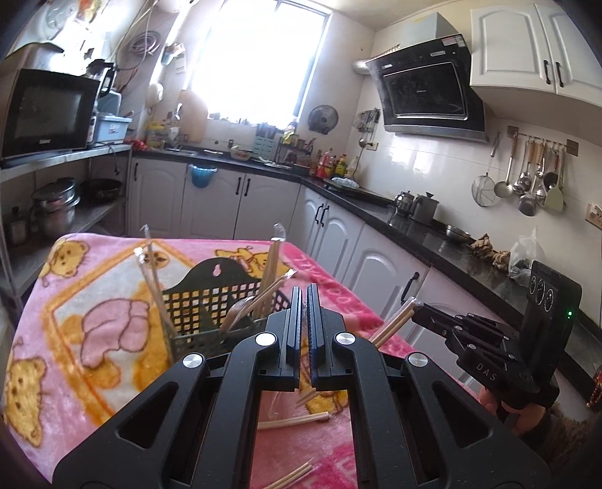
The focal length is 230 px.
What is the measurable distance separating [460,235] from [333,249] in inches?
25.02

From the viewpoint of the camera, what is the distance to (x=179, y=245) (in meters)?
0.606

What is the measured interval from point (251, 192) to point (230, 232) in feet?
1.078

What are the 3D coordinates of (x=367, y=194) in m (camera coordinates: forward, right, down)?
(1.304, 0.391, -0.265)

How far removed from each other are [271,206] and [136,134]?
4.081 ft

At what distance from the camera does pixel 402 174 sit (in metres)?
1.481

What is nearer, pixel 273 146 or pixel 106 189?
pixel 106 189

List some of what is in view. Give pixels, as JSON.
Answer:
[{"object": "pink bear-print blanket", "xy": [75, 301]}, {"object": "dark perforated plastic basket", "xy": [226, 305]}]

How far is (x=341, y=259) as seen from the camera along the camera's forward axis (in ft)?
3.584

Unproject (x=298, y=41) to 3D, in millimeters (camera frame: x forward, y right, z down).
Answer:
(1732, -16, -2035)

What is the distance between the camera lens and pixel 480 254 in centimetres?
75.3

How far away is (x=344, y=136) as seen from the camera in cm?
212.6

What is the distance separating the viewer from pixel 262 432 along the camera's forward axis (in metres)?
0.216

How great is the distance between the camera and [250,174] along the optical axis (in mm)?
1516

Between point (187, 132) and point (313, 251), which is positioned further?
point (187, 132)

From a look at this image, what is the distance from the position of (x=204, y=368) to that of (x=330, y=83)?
2.455 meters

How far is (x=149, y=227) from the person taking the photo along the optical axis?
142.5 centimetres

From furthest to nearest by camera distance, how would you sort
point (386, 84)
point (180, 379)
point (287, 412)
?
point (386, 84) → point (287, 412) → point (180, 379)
